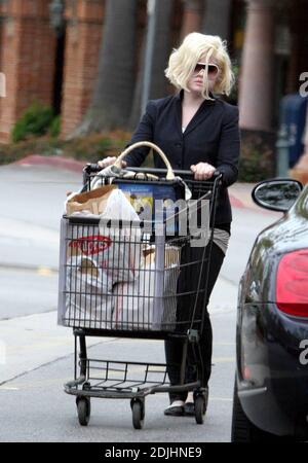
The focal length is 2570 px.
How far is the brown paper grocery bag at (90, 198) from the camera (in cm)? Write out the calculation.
Endpoints: (65, 213), (115, 187)
Actual size ≈ 28.3 cm
Size in pixels = sqrt((115 - 65)^2 + (213 - 187)^2) = 56 px
Distance from the camera = focal length * actual size / size in pixels = 2570 * 28.3 / 56 = 1298.8 cm
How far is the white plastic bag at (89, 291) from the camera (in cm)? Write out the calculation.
Endpoints: (89, 257), (88, 326)
Actual size ≈ 34.5 cm
Size in pixels = sqrt((89 - 88)^2 + (326 - 257)^2) = 69 px
Distance from the camera = focal length * actual size / size in pixels = 2570 * 34.5 / 69 = 1285.0 cm
